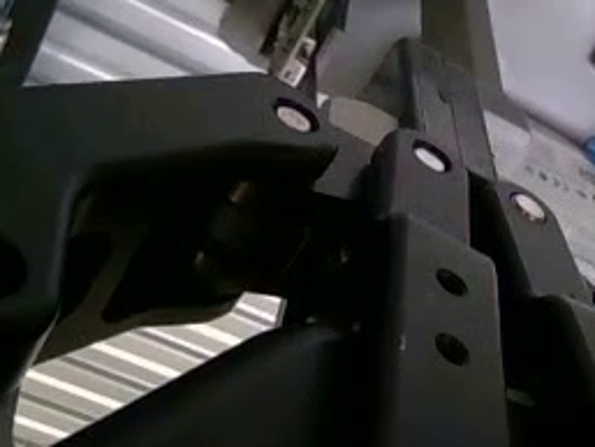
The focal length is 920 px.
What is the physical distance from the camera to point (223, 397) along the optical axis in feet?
0.252

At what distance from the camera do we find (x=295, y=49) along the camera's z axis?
0.984 feet

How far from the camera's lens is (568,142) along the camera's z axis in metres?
0.385

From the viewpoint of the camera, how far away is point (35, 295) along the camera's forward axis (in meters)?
0.072

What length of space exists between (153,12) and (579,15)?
17.7 centimetres

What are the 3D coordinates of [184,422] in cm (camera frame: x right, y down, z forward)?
(-0.8, 1.5, 7.3)

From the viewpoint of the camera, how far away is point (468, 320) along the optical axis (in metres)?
0.086

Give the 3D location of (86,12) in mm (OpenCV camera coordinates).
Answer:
(-88, -89, 387)

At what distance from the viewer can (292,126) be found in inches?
4.40

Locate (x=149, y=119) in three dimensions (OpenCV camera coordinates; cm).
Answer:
(-1.5, -1.1, 9.8)

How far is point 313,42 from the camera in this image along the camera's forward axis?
327 millimetres

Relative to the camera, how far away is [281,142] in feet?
0.347

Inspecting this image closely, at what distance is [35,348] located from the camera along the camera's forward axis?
0.240ft
